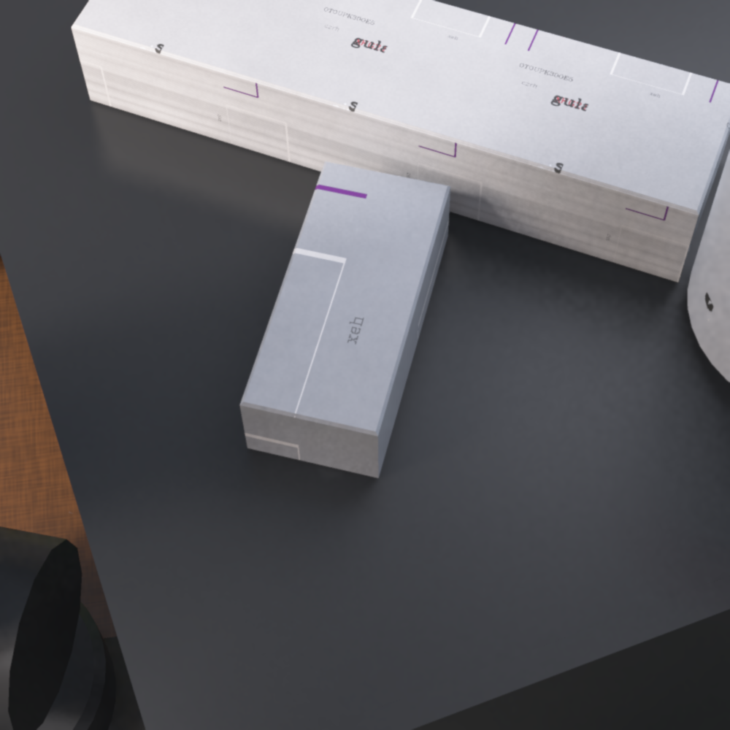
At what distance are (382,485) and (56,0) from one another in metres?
0.210

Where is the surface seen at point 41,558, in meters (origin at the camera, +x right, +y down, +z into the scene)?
(-0.115, 0.069, 0.524)

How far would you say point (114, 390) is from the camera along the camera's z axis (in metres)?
0.414

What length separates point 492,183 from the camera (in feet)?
1.391

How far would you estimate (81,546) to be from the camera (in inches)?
26.30

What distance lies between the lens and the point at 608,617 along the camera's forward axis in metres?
0.378

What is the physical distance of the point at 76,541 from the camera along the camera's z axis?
0.669 metres

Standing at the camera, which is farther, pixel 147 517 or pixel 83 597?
pixel 83 597

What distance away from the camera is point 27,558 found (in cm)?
52.3

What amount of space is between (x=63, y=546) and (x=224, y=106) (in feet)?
0.619

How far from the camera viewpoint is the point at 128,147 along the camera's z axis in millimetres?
459

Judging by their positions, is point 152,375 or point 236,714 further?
point 152,375

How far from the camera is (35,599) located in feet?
1.706

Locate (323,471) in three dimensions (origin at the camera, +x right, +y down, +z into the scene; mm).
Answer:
(-11, 29, 400)

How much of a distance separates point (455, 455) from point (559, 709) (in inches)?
2.94

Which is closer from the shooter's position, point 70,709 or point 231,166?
point 231,166

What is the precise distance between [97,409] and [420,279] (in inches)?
3.84
